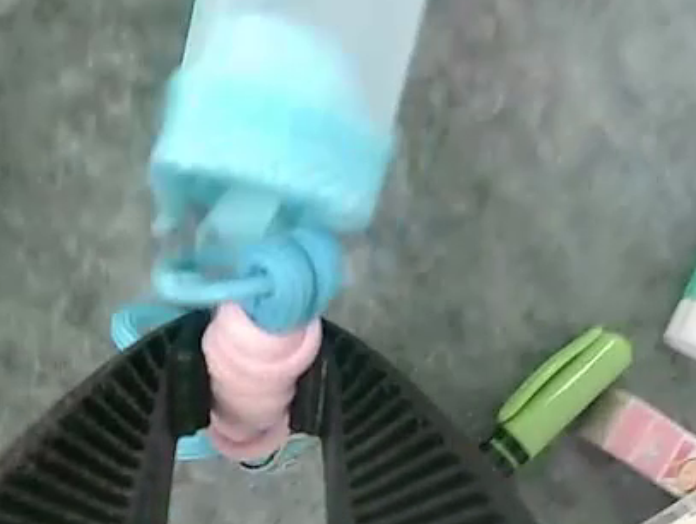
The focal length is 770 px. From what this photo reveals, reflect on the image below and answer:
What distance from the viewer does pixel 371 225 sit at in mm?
213

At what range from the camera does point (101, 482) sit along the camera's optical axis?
0.302 ft

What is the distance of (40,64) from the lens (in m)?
0.191

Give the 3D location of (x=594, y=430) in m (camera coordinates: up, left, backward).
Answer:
(-0.045, -0.066, -0.221)

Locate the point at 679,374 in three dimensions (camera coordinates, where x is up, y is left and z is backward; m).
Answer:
(-0.031, -0.093, -0.232)

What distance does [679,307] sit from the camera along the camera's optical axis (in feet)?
0.740

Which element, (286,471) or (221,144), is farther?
(286,471)

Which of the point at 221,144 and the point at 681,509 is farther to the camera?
the point at 681,509

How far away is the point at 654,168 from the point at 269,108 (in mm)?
145

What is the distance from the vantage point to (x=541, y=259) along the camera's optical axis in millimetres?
223

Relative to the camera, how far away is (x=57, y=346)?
0.636 ft

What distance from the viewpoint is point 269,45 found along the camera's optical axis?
0.420 feet

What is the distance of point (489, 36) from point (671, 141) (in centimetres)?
6.1

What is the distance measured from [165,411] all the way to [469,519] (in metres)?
0.044

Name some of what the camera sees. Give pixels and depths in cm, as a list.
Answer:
- pink rounded pull charm (255, 398): 11.8 cm

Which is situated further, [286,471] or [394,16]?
[286,471]

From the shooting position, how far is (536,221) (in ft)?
0.730

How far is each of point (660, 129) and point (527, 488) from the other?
0.355ft
